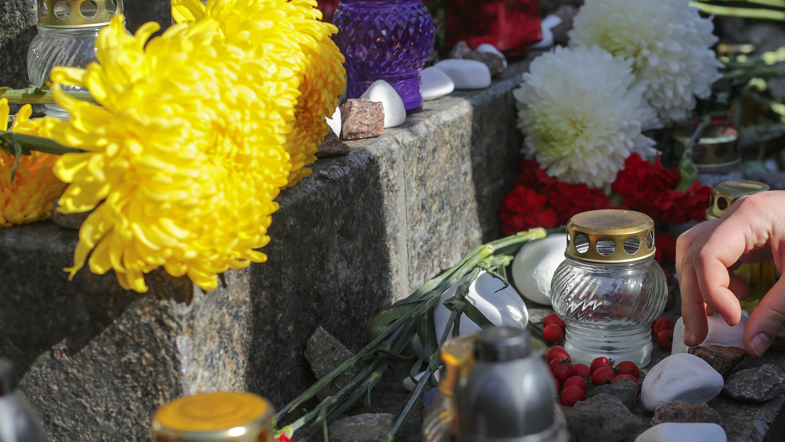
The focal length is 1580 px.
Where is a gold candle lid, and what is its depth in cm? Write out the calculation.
Position in the image: (213, 434)
Edges: (154, 441), (272, 428)
Apparent size = √((272 − 154)² + (441 − 428)²) = 119 px
Physical size ≈ 6.1 cm
Distance from the camera = focal length × physical size ÷ apparent size = 1580 × 6.1 ÷ 119 = 81.0 cm
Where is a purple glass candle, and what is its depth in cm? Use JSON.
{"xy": [384, 28], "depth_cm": 118.9}
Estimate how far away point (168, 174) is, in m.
0.847
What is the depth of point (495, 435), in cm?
79.7
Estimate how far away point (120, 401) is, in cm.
96.0
